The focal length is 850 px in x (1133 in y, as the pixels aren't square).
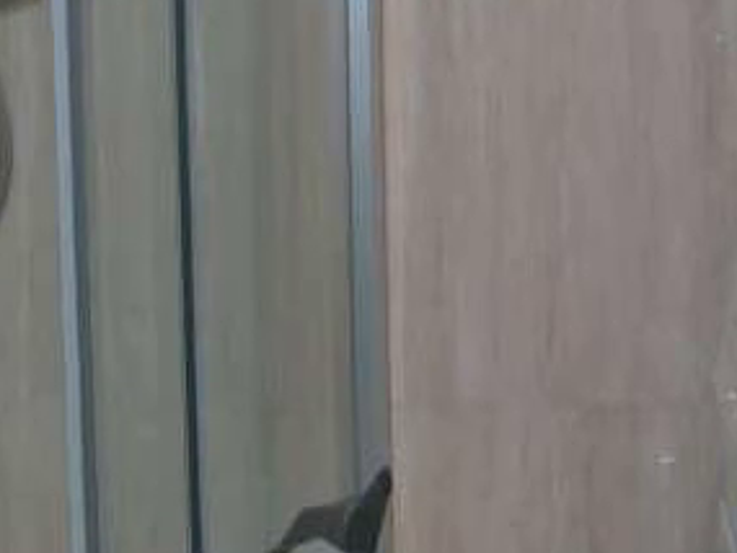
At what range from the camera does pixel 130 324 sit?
0.52 meters

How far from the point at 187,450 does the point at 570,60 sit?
508 millimetres

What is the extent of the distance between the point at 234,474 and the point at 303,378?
0.19 meters

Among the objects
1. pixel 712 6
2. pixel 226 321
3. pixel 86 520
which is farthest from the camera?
pixel 712 6

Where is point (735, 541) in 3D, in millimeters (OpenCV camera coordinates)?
(325, 181, 705)

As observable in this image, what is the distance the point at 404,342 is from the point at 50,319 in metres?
0.41

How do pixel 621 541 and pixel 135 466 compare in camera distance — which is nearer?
pixel 135 466

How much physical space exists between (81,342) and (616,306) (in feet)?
1.79

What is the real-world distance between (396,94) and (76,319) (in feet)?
1.63

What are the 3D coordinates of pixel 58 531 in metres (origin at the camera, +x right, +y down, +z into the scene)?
(-0.337, 0.214, 1.041)

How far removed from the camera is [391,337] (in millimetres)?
911

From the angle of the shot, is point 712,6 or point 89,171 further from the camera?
point 712,6

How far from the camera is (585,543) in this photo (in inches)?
33.62

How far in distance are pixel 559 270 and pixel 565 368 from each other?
3.07 inches

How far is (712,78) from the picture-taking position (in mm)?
826

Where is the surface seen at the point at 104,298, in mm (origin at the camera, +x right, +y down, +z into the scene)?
(-141, 9, 506)

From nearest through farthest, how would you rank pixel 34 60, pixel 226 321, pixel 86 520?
pixel 86 520, pixel 226 321, pixel 34 60

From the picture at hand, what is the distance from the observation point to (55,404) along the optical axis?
104.4 cm

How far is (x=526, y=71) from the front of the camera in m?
0.88

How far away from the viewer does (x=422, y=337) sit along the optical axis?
0.90 m

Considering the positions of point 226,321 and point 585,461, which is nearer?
point 226,321

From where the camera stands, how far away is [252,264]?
2.284 ft

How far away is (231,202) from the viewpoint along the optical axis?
25.11 inches
